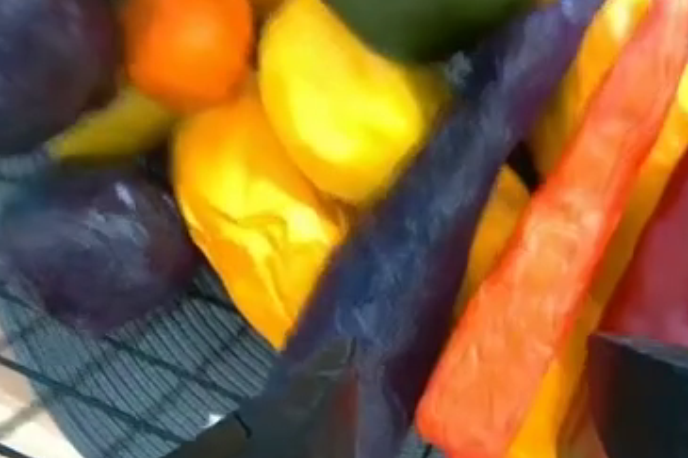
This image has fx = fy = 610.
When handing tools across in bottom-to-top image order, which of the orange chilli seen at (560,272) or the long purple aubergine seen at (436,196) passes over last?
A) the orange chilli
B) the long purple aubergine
B

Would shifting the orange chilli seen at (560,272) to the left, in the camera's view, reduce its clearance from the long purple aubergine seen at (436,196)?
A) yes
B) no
A

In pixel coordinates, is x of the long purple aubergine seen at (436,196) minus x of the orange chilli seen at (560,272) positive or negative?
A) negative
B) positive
A

